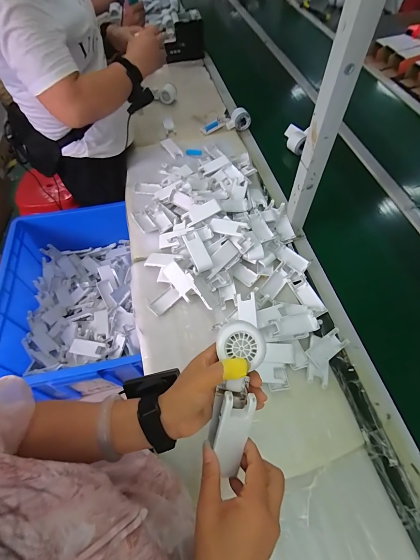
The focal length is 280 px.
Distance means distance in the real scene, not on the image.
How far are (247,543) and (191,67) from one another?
1588 millimetres

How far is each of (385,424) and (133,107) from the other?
859 mm

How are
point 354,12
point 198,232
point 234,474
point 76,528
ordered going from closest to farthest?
point 76,528 < point 234,474 < point 354,12 < point 198,232

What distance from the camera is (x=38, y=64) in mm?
527

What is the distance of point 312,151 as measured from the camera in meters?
0.553

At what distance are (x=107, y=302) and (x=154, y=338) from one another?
28.7 cm

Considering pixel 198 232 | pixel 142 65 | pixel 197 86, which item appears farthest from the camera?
pixel 197 86

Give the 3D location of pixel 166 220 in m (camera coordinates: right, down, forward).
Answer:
(-0.114, -0.157, 0.734)

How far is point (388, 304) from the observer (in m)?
0.779

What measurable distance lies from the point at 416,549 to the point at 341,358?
0.945ft

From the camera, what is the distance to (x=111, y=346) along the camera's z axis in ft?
2.390

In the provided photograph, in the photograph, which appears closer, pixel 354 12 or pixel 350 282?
pixel 354 12

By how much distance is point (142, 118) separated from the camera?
1.055 m

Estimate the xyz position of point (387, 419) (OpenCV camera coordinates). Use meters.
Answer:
(0.324, 0.253, 0.509)

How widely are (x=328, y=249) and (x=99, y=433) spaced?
0.737 m

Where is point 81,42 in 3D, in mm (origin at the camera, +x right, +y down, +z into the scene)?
(-293, -542, 638)

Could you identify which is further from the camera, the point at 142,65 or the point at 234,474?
the point at 142,65

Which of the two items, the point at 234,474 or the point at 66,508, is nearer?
the point at 66,508

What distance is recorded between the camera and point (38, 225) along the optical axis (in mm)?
874

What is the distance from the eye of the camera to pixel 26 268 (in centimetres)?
85.3

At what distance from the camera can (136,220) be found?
738mm

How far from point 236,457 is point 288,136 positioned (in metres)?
0.931

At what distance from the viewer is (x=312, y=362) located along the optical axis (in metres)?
0.535
